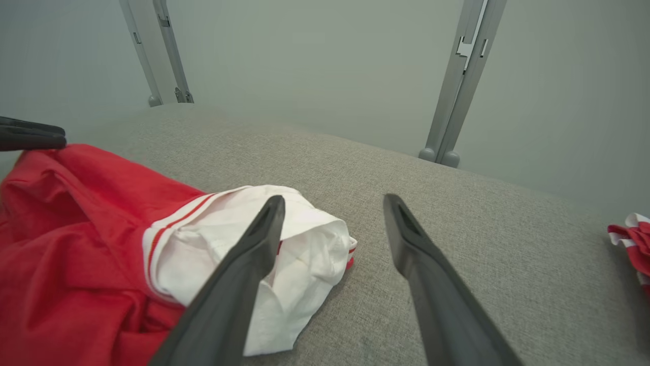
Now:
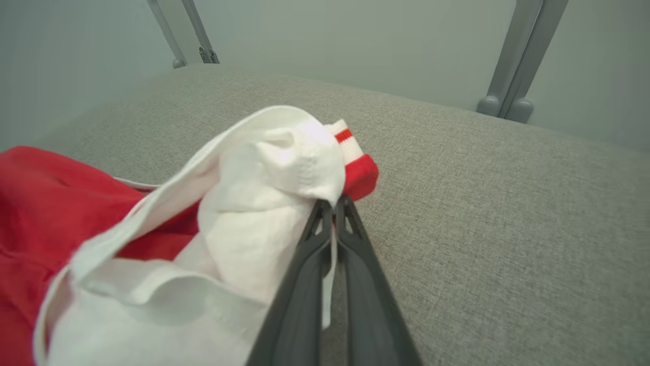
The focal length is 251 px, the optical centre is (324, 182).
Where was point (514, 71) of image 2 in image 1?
[443, 131]
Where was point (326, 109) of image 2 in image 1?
[305, 147]
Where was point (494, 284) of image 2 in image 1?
hidden
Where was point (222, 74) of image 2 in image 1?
[210, 113]
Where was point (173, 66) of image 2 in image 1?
[149, 101]
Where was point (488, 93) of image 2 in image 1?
[426, 146]
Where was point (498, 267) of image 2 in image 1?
hidden
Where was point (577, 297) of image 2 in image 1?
[474, 263]
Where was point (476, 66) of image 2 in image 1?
[416, 125]
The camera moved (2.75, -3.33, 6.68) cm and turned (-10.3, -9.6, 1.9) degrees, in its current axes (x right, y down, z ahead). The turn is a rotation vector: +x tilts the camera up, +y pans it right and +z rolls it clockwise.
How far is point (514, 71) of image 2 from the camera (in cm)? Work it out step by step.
Match in image 1: (443, 131)
Lens distortion: small
Without the rotation = (443, 131) rotated by (10.3, 9.6, -1.9) degrees = (506, 68)
Parallax in x = 506 - 514 = -8 px, too small to triangulate
Depth ≈ 44.7 cm
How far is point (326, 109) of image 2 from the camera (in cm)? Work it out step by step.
Match in image 1: (305, 147)
Lens distortion: small
Without the rotation = (305, 147) rotated by (10.3, 9.6, -1.9) degrees = (345, 99)
Parallax in x = 345 - 326 = 19 px
Pixels from centre = 345 - 324 = 21 px
Depth = (focal length × move right - pixels from centre × move ahead) / parallax = (251 × 2.75 - 21 × 6.68) / 19 = (690.25 - 140.28) / 19 = 549.97 / 19 = 28.9 cm
